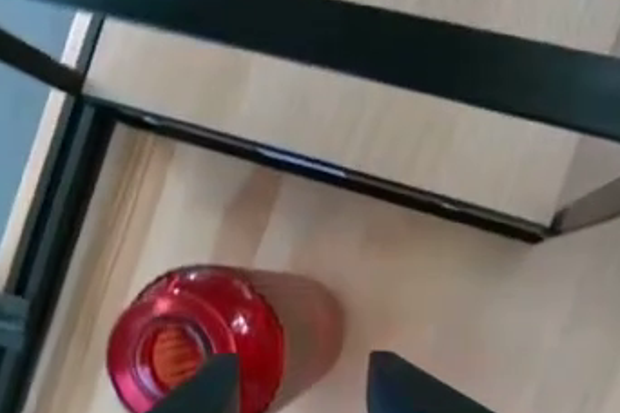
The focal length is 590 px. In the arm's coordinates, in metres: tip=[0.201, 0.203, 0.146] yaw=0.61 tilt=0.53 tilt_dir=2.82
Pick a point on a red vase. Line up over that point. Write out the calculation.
Red vase: pixel (200, 341)
Going straight down, the gripper lands at: (402, 347)
Error right in the image ≈ -0.038 m
Error up in the image ≈ 0.006 m
Image right, in the arm's axes = (cos(yaw), sin(yaw)) = (cos(0.61), sin(0.61)) = (0.820, 0.573)
Image up, in the arm's axes = (-sin(yaw), cos(yaw)) = (-0.573, 0.820)
Move = error right × image right + error up × image up = -0.038 × (0.820, 0.573) + 0.006 × (-0.573, 0.820) = (-0.035, -0.017) m
New position = tip + move = (0.201, 0.203) + (-0.035, -0.017) = (0.166, 0.186) m
Distance to move = √((-0.035)² + (-0.017)²) = 0.039 m
Lined up before moving (within 0.02 m)? 0.039 ≥ 0.02, so no
